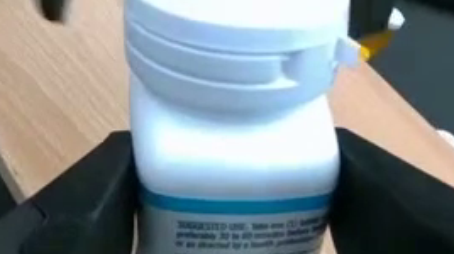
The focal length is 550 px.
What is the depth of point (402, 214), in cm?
7.3
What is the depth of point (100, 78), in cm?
24.1
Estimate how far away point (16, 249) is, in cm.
6.1
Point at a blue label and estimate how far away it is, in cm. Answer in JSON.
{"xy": [188, 205], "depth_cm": 8.6}
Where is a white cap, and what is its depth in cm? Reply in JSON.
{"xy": [241, 44], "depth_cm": 8.3}
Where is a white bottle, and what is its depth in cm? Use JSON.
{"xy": [236, 9], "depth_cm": 8.5}
